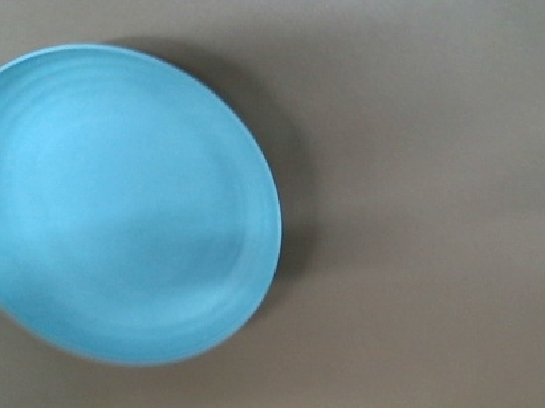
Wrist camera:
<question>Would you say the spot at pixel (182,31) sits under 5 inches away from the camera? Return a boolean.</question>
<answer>false</answer>
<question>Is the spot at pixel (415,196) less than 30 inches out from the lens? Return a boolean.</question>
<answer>true</answer>
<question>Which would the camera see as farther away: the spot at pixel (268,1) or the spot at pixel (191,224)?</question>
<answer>the spot at pixel (191,224)</answer>
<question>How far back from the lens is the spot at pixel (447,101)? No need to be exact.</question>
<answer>roughly 11 inches</answer>
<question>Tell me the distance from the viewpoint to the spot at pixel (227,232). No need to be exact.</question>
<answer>roughly 13 inches</answer>
